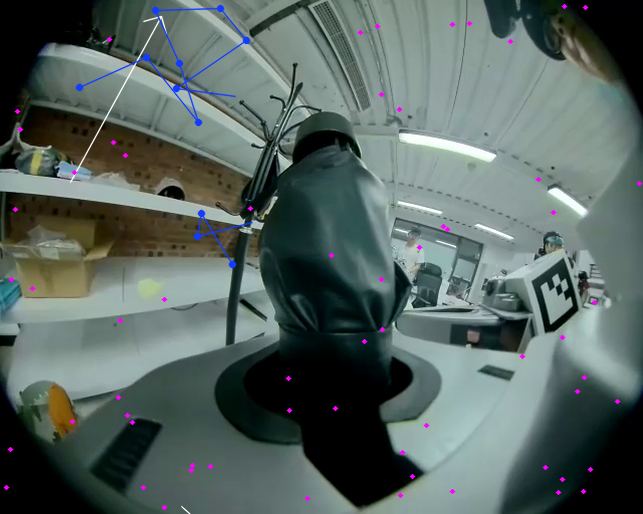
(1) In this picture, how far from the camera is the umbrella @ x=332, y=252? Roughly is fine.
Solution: It's 0.07 m away.
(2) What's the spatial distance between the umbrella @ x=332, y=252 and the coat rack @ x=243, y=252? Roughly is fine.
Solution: About 0.63 m apart.
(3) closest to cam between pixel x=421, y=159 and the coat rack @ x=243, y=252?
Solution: The coat rack @ x=243, y=252, I think.
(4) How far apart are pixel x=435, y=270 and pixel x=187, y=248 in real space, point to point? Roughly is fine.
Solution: Somewhere around 3.10 m.
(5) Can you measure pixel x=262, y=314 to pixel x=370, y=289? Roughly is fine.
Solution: They're about 1.56 m apart.
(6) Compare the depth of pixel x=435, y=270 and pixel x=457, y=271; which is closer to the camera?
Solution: Pixel x=435, y=270 is in front.
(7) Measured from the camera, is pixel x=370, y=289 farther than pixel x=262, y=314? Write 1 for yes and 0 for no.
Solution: 0
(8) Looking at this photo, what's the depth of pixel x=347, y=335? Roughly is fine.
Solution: It's roughly 0.06 m from the lens.
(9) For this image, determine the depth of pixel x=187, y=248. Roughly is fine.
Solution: Its depth is about 1.00 m.
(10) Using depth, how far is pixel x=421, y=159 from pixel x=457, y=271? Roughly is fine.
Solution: It's about 4.13 m.
